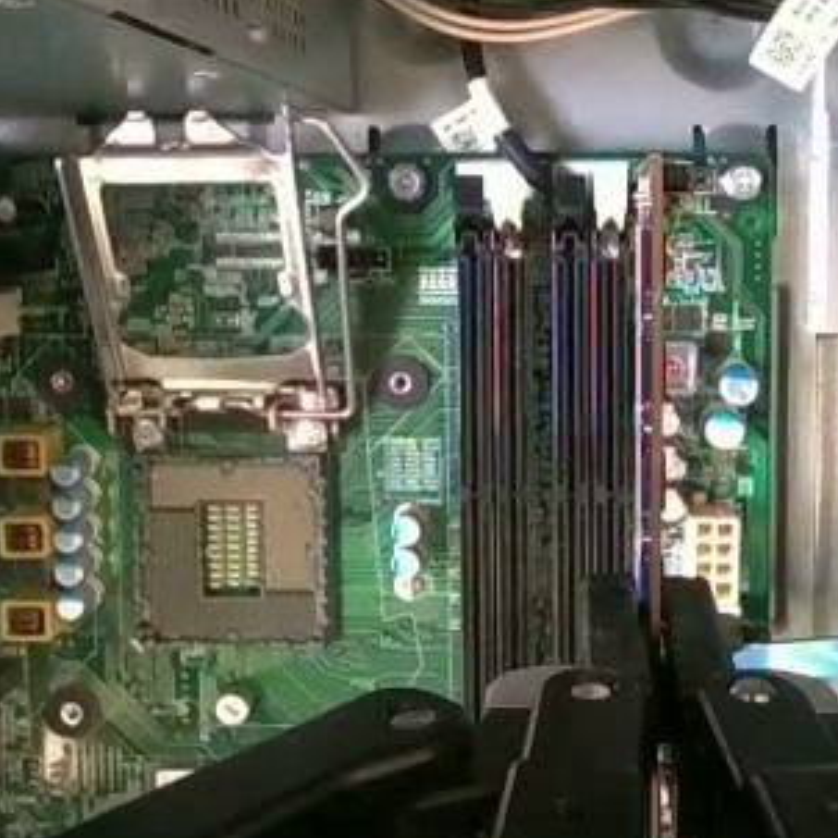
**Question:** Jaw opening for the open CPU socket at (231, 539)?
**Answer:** approximately 3.9 cm

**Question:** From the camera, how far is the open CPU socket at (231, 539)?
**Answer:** approximately 23.9 cm

